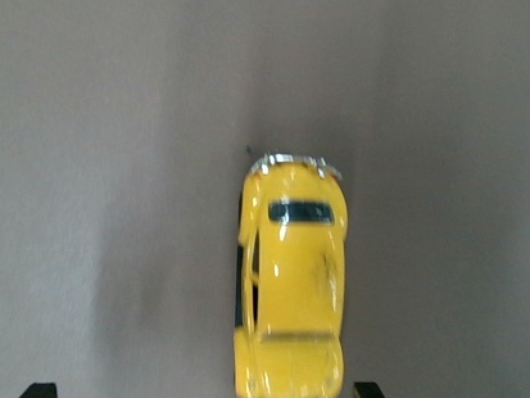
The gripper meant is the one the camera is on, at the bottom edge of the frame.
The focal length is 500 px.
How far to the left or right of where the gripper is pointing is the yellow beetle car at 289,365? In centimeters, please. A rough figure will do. 3cm right.
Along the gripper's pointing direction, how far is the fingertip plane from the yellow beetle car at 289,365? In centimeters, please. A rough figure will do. Roughly 4cm.
